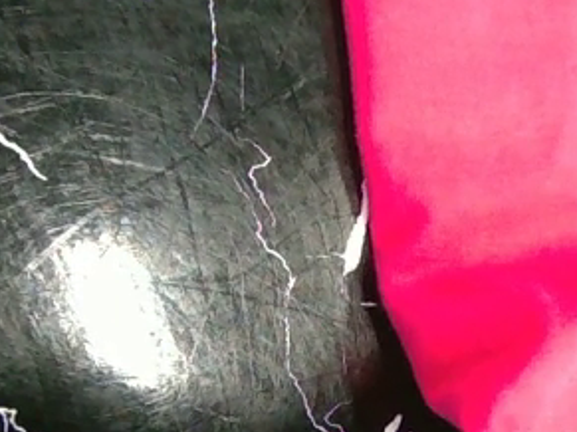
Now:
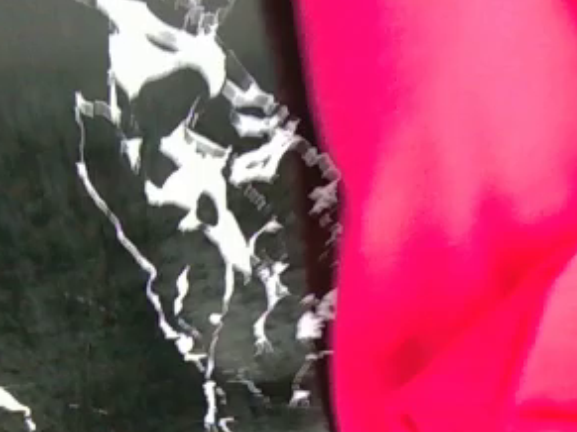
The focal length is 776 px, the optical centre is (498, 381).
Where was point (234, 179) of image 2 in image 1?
out of view
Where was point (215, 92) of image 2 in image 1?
out of view
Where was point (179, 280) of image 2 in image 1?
out of view
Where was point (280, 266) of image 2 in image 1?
out of view
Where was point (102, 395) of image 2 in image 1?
out of view
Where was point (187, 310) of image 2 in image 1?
out of view
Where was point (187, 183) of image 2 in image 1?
out of view
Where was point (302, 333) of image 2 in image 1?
out of view
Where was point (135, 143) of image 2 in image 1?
out of view
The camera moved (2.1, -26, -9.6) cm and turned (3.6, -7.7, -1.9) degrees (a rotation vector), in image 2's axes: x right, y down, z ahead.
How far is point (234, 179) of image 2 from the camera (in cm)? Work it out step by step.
Match in image 1: out of view, so can't triangulate
Estimated depth ≈ 20.8 cm
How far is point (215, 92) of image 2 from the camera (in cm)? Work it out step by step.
Match in image 1: out of view, so can't triangulate
Estimated depth ≈ 20.4 cm
